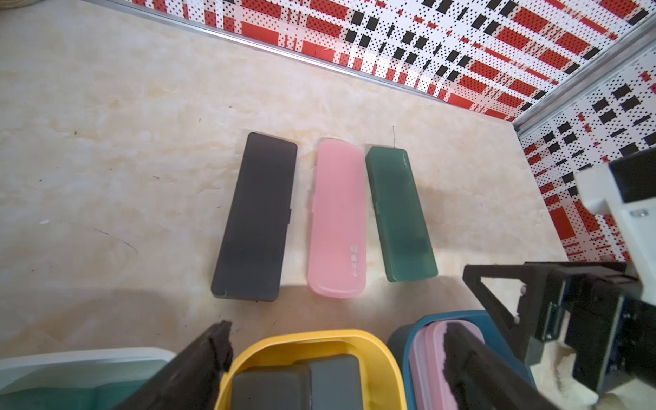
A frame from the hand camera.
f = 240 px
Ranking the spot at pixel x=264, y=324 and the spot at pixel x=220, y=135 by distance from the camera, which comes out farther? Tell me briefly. Probably the spot at pixel x=220, y=135.
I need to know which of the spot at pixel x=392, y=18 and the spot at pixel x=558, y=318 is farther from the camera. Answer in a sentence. The spot at pixel x=392, y=18 is deeper.
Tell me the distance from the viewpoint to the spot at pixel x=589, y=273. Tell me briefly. About 15.2 cm from the camera.
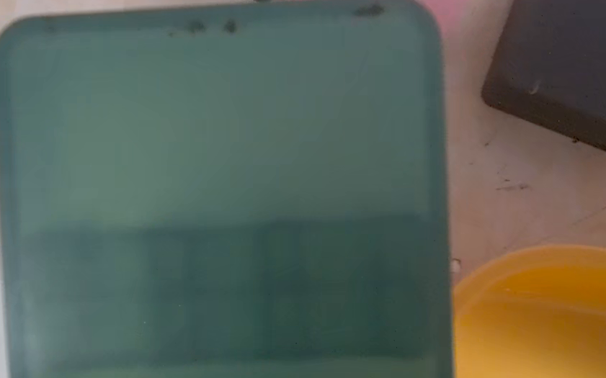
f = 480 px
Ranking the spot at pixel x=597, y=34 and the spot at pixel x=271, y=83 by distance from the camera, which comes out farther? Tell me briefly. Probably the spot at pixel x=597, y=34.
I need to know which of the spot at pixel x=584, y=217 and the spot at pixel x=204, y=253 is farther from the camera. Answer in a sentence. The spot at pixel x=584, y=217 is deeper.
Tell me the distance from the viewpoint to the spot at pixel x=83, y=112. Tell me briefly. About 6.4 cm from the camera.
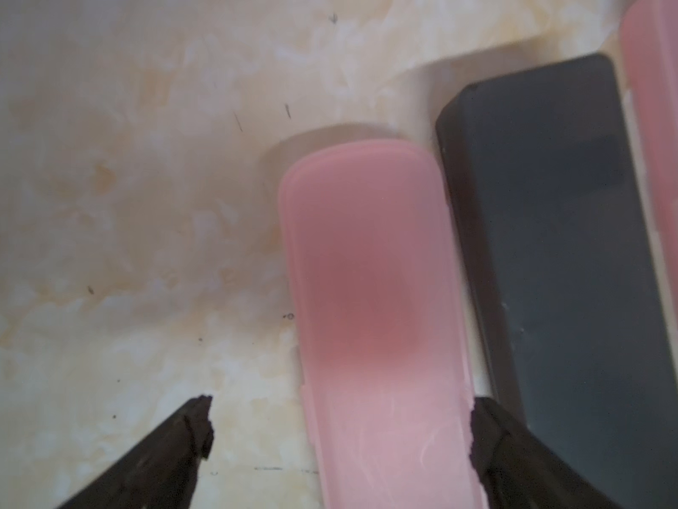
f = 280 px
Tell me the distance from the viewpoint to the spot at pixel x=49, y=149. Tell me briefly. About 13.7 cm from the camera.
